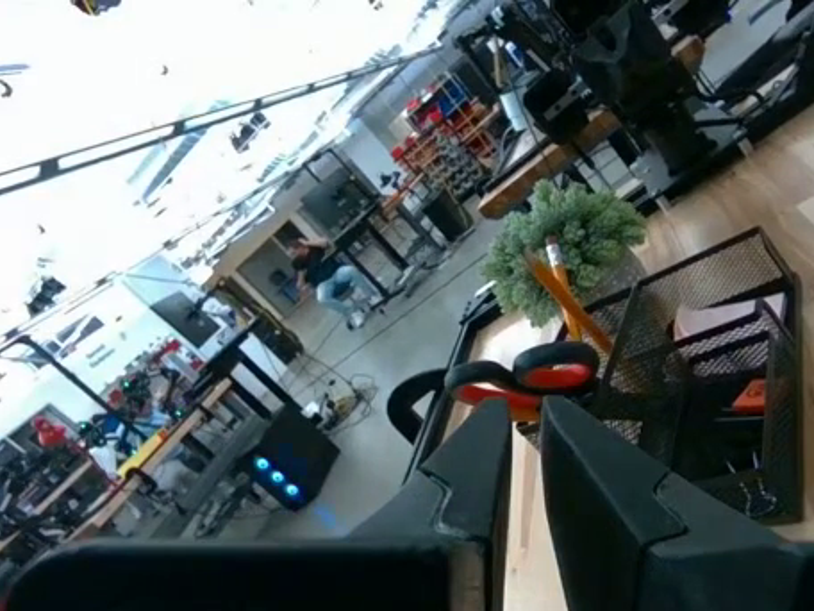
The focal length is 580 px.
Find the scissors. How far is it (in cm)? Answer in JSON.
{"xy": [556, 367], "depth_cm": 25.4}
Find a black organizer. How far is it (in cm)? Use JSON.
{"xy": [675, 383], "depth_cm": 36.2}
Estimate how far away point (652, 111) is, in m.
0.680
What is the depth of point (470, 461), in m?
0.076
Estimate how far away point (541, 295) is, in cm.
51.6
